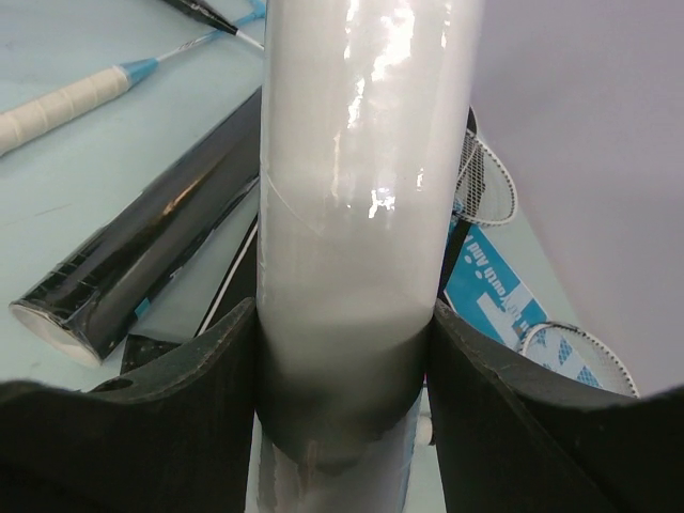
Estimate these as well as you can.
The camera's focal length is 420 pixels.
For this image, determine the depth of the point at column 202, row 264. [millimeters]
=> I'd estimate 376 mm.
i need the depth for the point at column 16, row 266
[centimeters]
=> It's 31.0 cm away.
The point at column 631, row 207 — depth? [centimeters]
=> About 56.8 cm.
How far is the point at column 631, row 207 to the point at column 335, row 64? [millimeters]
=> Roughly 618 mm.
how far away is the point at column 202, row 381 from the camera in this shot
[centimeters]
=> Approximately 8.1 cm.
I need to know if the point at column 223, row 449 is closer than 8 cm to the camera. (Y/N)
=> N
